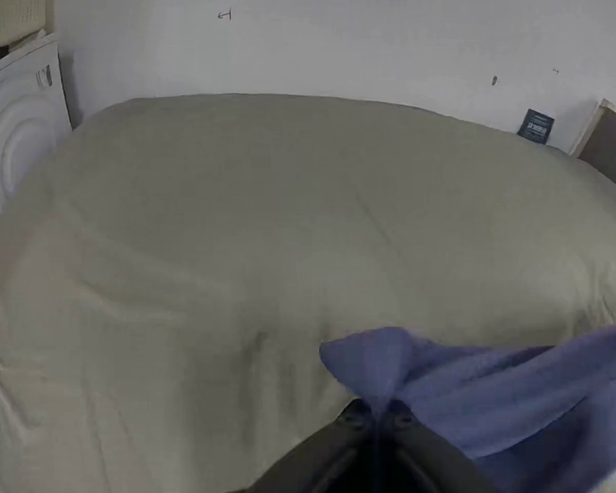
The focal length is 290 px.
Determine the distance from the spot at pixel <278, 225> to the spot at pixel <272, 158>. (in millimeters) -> 198
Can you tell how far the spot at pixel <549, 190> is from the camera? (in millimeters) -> 605
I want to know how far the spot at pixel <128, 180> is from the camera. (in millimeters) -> 491
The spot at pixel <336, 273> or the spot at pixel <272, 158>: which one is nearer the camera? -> spot at pixel <336, 273>
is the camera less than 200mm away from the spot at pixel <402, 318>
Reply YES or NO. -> NO
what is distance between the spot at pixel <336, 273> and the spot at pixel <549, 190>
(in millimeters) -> 690
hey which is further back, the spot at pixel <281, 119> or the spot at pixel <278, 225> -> spot at pixel <281, 119>
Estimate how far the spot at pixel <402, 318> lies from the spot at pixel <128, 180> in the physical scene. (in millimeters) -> 526
